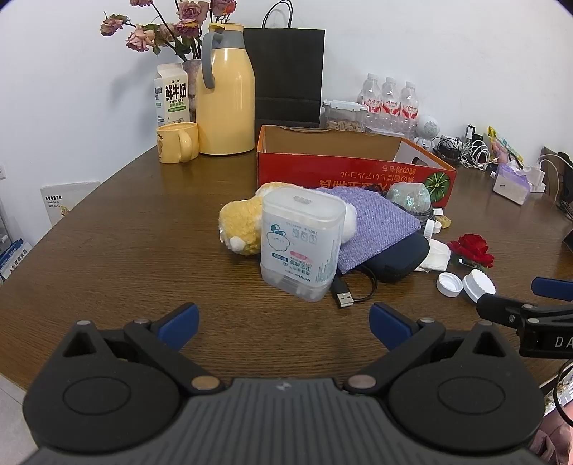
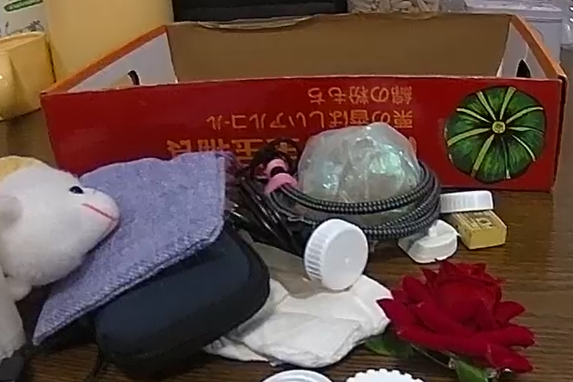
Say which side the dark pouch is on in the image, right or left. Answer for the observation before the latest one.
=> right
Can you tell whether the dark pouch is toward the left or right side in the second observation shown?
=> left
